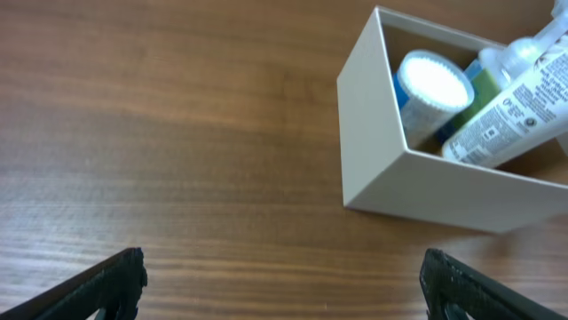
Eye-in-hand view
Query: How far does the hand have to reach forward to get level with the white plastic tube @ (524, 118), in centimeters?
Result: Around 15.9 centimeters forward.
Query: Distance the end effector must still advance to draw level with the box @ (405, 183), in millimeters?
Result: Estimated 131 millimeters.
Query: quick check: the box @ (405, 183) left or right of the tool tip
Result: It's right for the box @ (405, 183).
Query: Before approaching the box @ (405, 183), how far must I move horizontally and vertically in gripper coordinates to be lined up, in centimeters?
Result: The in-plane displacement from the gripper axis to the box @ (405, 183) amounts to 9.8 centimeters right and 4.7 centimeters down.
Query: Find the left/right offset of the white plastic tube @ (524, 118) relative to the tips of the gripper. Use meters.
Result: Roughly 0.200 meters right for the white plastic tube @ (524, 118).
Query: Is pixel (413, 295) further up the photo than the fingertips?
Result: No.
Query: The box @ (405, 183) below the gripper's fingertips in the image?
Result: No.
